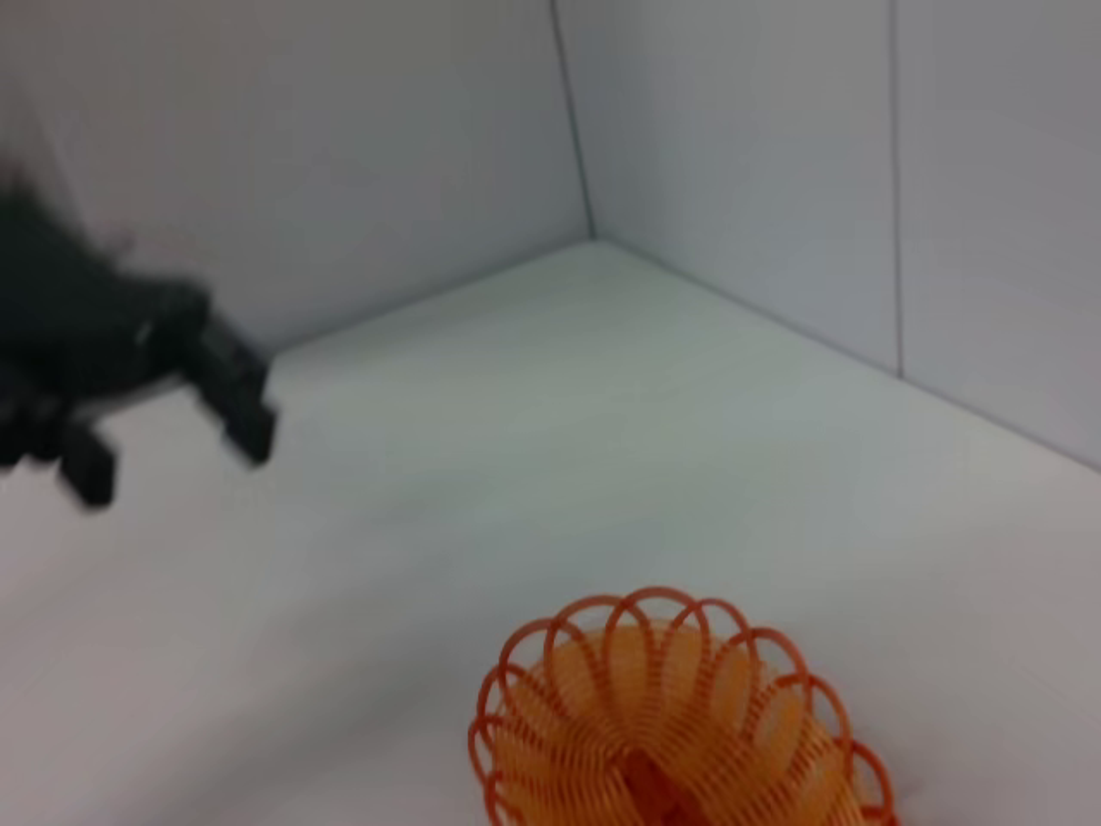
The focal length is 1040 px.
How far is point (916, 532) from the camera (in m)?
0.50
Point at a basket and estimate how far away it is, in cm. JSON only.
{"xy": [651, 718], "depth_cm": 43.2}
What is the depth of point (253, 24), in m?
0.78
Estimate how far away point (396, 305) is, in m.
0.91
